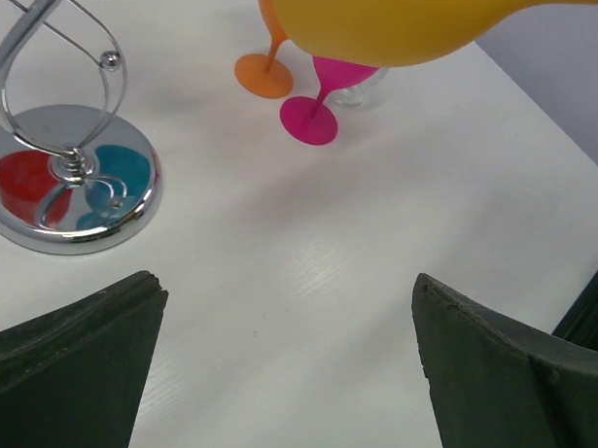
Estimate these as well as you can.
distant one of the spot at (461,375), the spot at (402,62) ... The spot at (402,62)
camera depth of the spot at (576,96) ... 69.4 centimeters
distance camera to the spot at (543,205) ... 59.2 centimeters
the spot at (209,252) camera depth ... 38.5 centimeters
